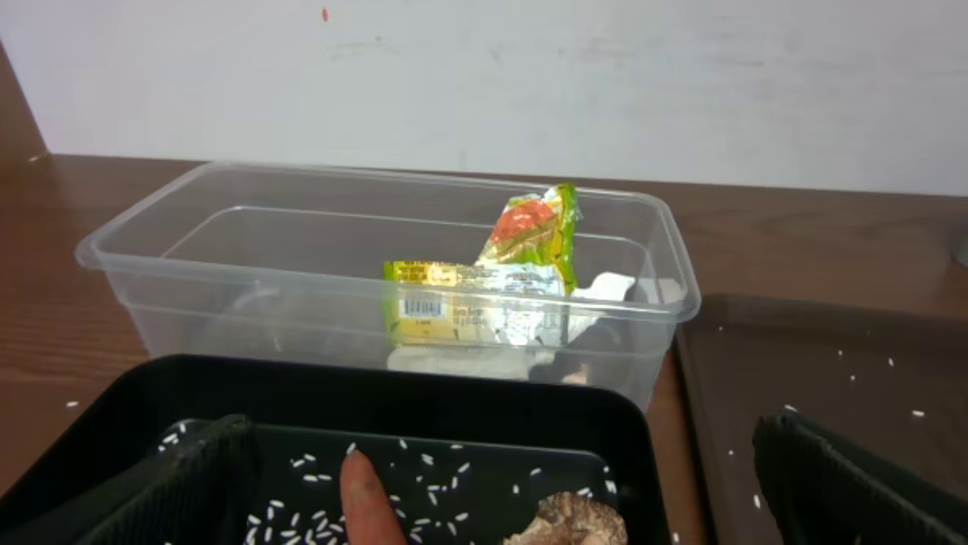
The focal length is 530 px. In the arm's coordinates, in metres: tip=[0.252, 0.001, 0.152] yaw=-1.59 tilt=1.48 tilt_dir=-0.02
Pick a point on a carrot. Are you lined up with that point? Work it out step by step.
Carrot: pixel (375, 520)
Where the gripper would land if it went straight down: below the picture
Error right in the picture ≈ -0.050 m
Error up in the picture ≈ 0.072 m
Picture right, in the arm's axes = (cos(yaw), sin(yaw)) = (cos(-1.59), sin(-1.59)) = (-0.019, -1.000)
Picture up, in the arm's axes = (-sin(yaw), cos(yaw)) = (1.000, -0.019)
Move = error right * picture right + error up * picture up = -0.050 * (-0.019, -1.000) + 0.072 * (1.000, -0.019) = (0.073, 0.049) m
Goal = tip + move = (0.252, 0.001) + (0.073, 0.049) = (0.325, 0.050) m
Length of the move = sqrt(0.073^2 + 0.049^2) = 0.088 m
Lined up (within 0.02 m)? 0.088 >= 0.02, so no
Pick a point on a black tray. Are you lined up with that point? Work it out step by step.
Black tray: pixel (504, 426)
Where the gripper would land if it went straight down: below the picture
Error right in the picture ≈ 0.005 m
Error up in the picture ≈ 0.132 m
Picture right, in the arm's axes = (cos(yaw), sin(yaw)) = (cos(-1.59), sin(-1.59)) = (-0.019, -1.000)
Picture up, in the arm's axes = (-sin(yaw), cos(yaw)) = (1.000, -0.019)
Move = error right * picture right + error up * picture up = 0.005 * (-0.019, -1.000) + 0.132 * (1.000, -0.019) = (0.132, -0.008) m
Goal = tip + move = (0.252, 0.001) + (0.132, -0.008) = (0.384, -0.007) m
Length of the move = sqrt(0.132^2 + (-0.008)^2) = 0.132 m
Lined up (within 0.02 m)? 0.132 >= 0.02, so no
